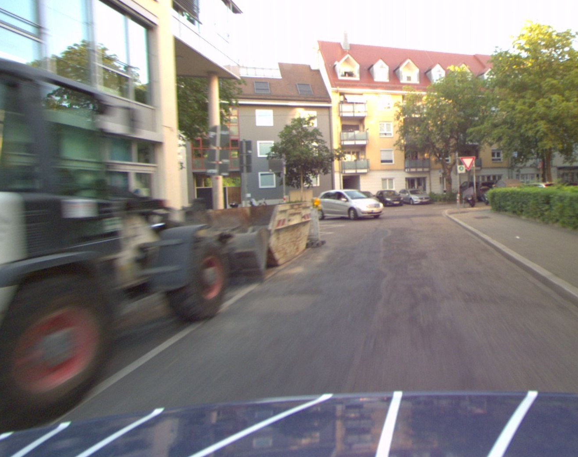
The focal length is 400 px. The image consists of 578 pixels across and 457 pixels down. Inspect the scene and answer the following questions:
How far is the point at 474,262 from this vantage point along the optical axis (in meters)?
8.29

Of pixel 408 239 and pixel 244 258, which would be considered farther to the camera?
pixel 408 239

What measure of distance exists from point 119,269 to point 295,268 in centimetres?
451

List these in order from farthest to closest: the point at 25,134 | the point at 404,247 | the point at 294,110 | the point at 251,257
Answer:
the point at 294,110
the point at 404,247
the point at 251,257
the point at 25,134

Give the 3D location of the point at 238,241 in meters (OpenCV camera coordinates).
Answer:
(-0.73, 0.21, 7.41)

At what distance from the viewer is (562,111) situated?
848 inches

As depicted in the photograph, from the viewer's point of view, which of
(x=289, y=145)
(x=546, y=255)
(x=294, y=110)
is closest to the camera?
(x=546, y=255)

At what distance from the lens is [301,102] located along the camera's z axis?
127 ft

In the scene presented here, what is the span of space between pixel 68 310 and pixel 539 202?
13330 mm

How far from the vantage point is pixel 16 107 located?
358cm

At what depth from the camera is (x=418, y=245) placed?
10942 millimetres

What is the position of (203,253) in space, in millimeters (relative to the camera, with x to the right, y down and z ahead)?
(-945, 293, 5465)

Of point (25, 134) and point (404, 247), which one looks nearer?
point (25, 134)

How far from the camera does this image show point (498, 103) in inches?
1021

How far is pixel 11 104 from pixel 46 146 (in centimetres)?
44

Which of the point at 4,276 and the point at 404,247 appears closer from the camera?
the point at 4,276

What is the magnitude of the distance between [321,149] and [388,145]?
8943mm

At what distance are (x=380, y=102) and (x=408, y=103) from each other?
5590mm

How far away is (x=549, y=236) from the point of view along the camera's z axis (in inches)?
399

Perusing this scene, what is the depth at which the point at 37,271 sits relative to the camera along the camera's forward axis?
3.58m

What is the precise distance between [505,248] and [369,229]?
6876 mm

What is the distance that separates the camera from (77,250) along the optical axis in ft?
13.2

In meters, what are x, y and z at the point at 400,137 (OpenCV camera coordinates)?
(11.79, -9.46, 39.81)
